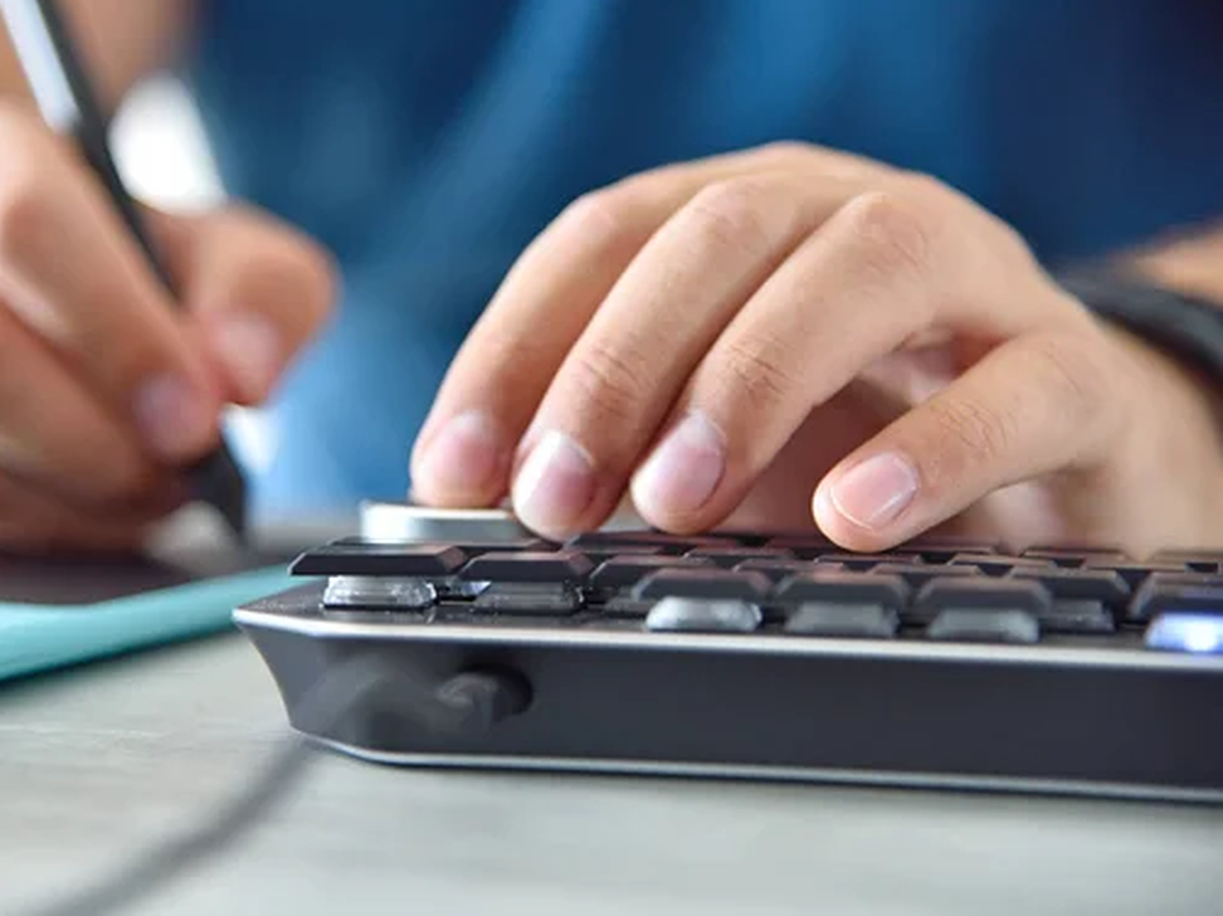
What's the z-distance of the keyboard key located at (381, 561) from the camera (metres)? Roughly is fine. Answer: Looks like 0.23m.
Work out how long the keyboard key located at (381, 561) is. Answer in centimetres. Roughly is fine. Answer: I'd guess 2cm.
